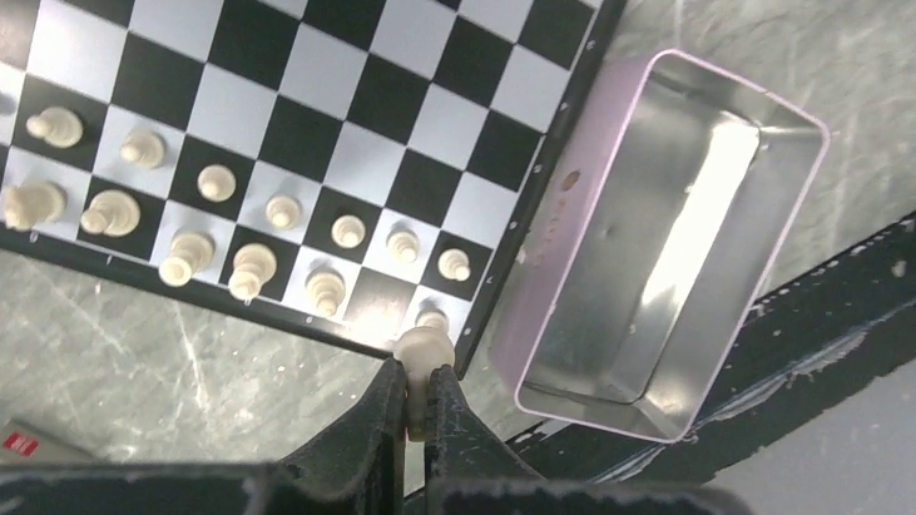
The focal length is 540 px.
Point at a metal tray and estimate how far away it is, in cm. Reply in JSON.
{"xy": [688, 163], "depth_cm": 31.4}
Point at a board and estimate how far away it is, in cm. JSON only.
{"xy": [371, 107], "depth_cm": 25.4}
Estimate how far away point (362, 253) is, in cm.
27.5
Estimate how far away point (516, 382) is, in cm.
28.3
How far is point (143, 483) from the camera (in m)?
0.033
